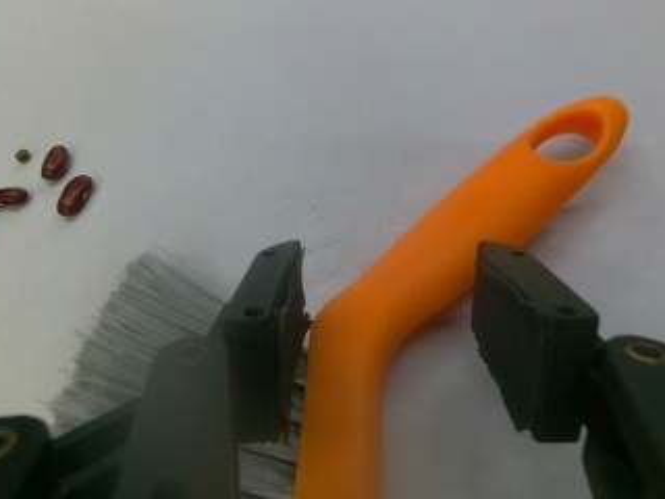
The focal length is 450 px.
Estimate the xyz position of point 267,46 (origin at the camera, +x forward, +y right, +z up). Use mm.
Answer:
(199, -29, 89)

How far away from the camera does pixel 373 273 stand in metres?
0.103

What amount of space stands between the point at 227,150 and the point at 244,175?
15 millimetres

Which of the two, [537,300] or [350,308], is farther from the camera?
[350,308]

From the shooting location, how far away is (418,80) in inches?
6.92

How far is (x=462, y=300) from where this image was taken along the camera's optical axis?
0.397 feet

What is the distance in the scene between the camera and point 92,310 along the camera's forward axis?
0.138 metres

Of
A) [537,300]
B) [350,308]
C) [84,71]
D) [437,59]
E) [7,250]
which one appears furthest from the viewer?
[84,71]

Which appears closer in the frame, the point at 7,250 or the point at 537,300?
the point at 537,300

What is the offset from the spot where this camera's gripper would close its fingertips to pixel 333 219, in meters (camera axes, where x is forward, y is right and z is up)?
(0.033, -0.012, 0.016)

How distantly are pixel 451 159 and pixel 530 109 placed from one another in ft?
0.125

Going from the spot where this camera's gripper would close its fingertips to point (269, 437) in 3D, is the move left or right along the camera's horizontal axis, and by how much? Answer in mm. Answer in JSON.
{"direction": "left", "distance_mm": 23}

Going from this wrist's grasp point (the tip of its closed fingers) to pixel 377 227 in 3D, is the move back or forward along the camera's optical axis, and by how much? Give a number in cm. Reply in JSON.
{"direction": "forward", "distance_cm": 3.0}

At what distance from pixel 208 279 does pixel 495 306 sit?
0.089 m

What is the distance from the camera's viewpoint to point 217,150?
168 millimetres

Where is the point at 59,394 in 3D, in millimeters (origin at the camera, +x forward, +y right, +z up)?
(125, -75, -40)

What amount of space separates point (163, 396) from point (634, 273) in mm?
125

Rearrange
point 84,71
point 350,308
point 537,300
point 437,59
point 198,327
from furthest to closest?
point 84,71, point 437,59, point 198,327, point 350,308, point 537,300

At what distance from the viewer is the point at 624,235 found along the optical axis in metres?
0.130

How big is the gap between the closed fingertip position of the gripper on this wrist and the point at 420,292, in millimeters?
16

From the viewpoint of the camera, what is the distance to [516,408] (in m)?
0.075

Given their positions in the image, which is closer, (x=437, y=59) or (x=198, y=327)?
(x=198, y=327)

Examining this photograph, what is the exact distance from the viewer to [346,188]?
152mm

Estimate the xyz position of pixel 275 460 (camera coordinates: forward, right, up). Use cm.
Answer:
(9.1, -1.1, -4.2)

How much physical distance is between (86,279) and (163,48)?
0.390 ft

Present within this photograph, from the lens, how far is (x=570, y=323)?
65mm

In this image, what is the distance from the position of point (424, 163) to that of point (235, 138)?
0.232ft
